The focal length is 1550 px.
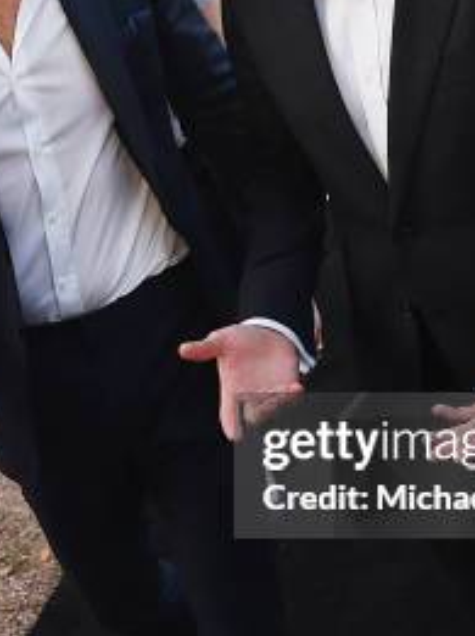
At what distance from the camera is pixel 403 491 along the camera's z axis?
2.69 m

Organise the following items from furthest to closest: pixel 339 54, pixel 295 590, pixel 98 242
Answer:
pixel 295 590 → pixel 98 242 → pixel 339 54

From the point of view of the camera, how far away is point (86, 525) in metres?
2.93

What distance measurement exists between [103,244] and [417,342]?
616 millimetres

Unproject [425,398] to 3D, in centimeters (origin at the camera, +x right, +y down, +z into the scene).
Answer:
(30, 13, 247)

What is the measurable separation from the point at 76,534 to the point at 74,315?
46 centimetres

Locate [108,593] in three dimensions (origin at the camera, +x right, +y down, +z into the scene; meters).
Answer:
(-0.25, 0.53, 3.05)

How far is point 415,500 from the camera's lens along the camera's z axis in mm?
2674

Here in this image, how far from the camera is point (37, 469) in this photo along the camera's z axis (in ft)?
9.16

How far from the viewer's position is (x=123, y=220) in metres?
2.73

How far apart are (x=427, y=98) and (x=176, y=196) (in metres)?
0.68

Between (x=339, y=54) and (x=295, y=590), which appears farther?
(x=295, y=590)

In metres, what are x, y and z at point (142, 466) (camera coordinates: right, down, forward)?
(-0.17, 0.27, 2.88)

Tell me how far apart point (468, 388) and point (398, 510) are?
0.37m

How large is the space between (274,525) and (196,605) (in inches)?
13.5

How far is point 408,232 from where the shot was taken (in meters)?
2.29

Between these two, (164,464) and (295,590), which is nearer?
(164,464)

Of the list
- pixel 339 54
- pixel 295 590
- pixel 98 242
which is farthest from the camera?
pixel 295 590

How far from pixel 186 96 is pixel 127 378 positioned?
520 millimetres

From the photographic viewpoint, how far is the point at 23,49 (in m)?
2.59

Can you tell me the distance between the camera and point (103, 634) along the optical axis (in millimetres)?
4083

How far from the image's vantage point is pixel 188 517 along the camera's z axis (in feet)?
9.12
